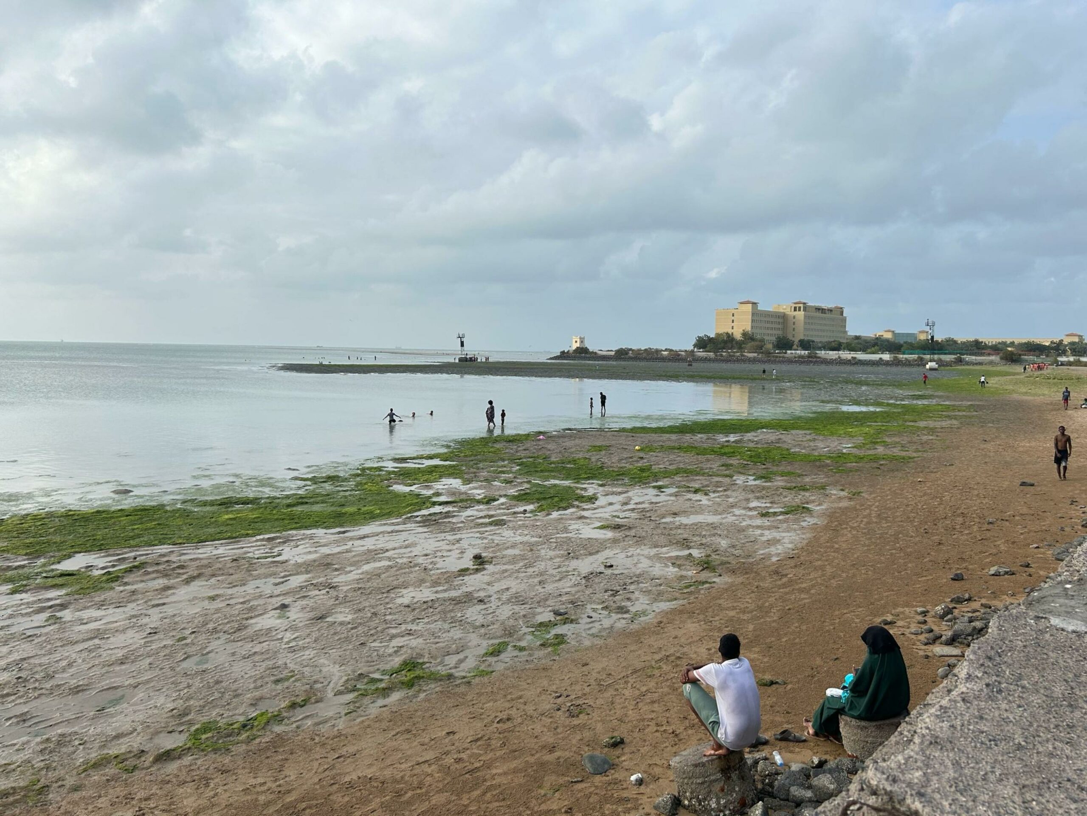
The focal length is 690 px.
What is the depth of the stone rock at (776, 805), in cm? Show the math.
Edges: (763, 804), (795, 804)
Actual span ≈ 26.2 cm
Apparent span = 795 − 763 = 32 px
Depth = focal length × actual span / apparent span = 690 × 26.2 / 32 = 564.9 cm
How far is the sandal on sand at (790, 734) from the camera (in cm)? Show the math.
Edges: (773, 734), (807, 738)
Actual span ≈ 33.5 cm
Apparent span = √((807 − 773)² + (738 − 734)²) = 34 px
Depth = focal length × actual span / apparent span = 690 × 33.5 / 34 = 679.9 cm
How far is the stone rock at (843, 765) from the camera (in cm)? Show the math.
Edges: (831, 760), (858, 771)
Actual span ≈ 25.2 cm
Apparent span = √((858 − 831)² + (771 − 760)²) = 29 px
Depth = focal length × actual span / apparent span = 690 × 25.2 / 29 = 599.6 cm
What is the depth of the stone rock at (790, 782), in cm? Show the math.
Edges: (774, 784), (807, 784)
Actual span ≈ 27.7 cm
Apparent span = 807 − 774 = 33 px
Depth = focal length × actual span / apparent span = 690 × 27.7 / 33 = 579.2 cm
